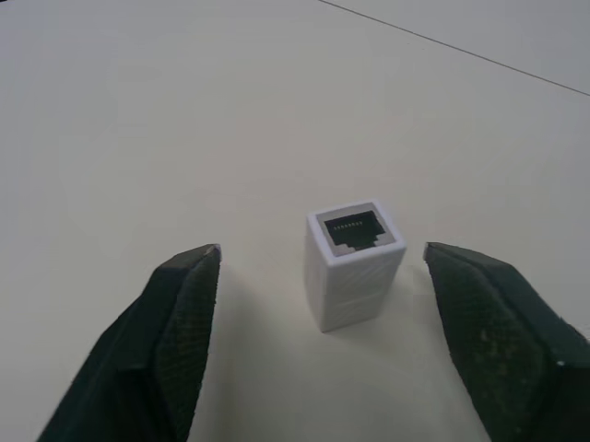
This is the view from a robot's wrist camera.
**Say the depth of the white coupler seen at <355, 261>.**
8.8 centimetres

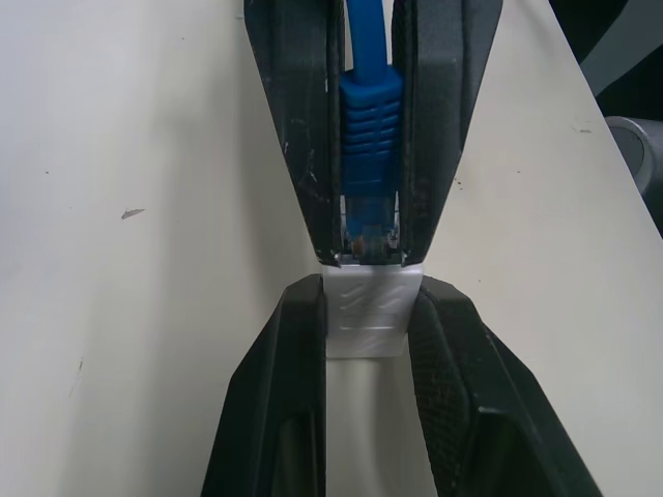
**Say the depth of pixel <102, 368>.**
9.9 centimetres

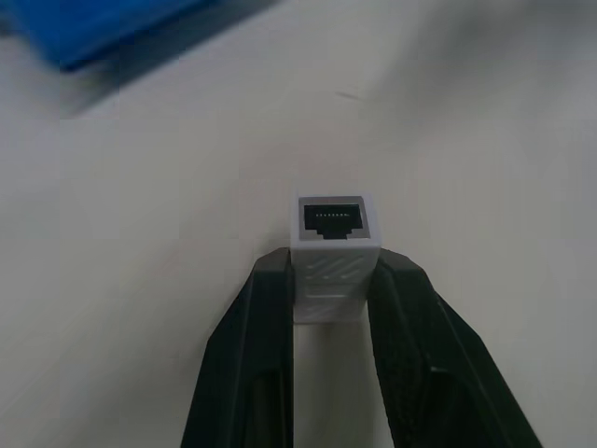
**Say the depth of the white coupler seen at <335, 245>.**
8.2 centimetres

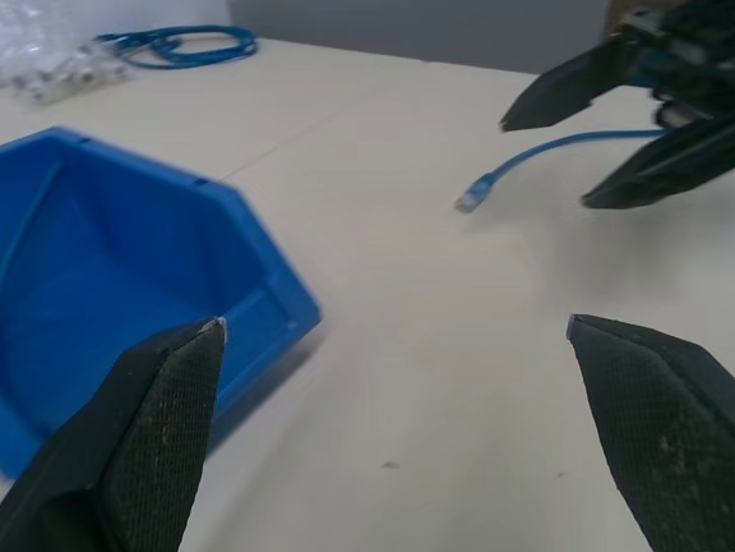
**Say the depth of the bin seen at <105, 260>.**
28.5 centimetres

